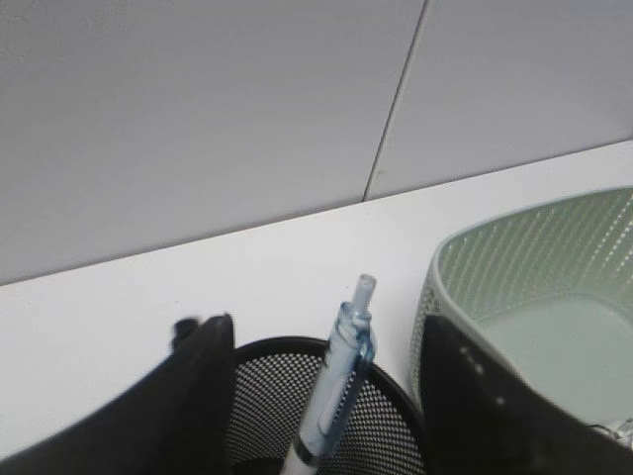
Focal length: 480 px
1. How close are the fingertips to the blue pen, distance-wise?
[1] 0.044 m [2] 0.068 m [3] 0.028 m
1
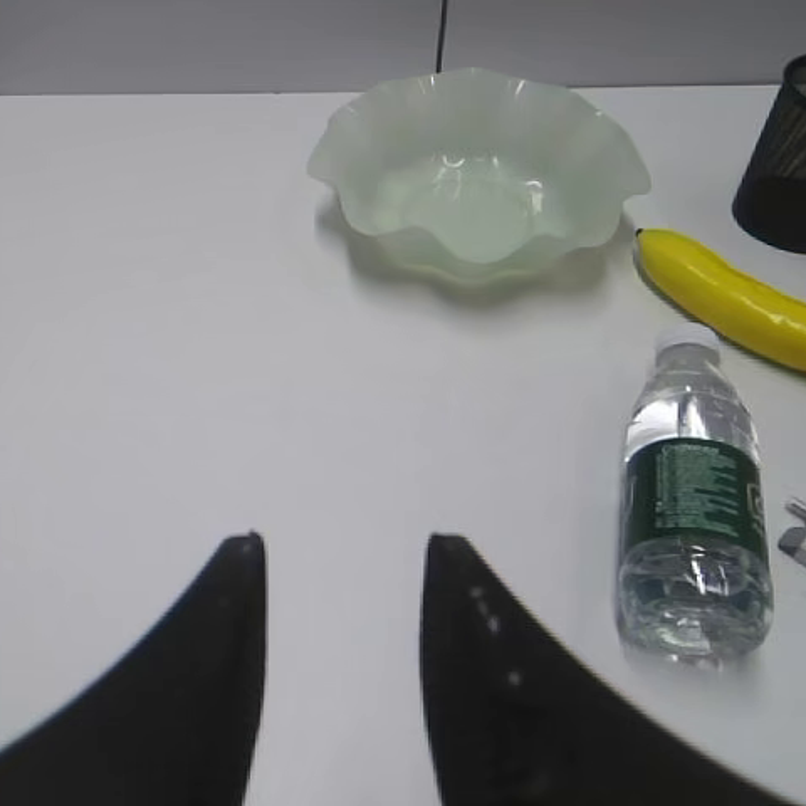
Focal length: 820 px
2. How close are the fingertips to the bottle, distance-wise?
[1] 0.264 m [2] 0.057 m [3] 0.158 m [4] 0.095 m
1
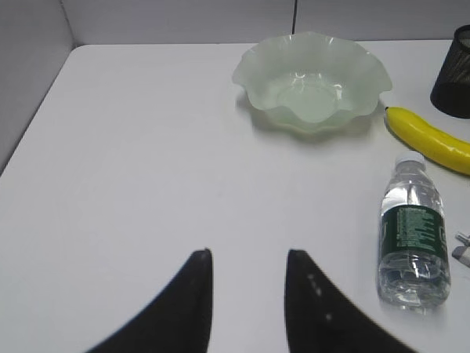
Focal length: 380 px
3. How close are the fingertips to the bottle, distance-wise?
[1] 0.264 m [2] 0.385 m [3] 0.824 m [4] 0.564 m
1
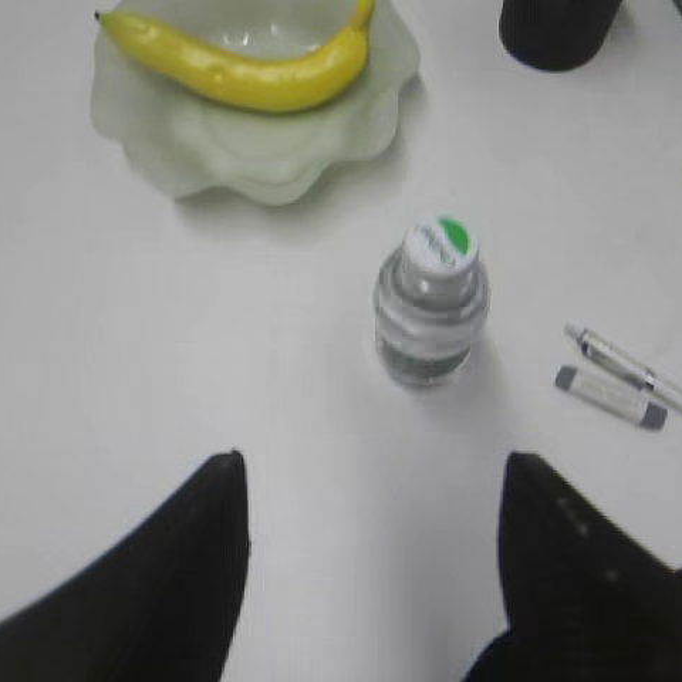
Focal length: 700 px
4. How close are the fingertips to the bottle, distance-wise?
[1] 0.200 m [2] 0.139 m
1
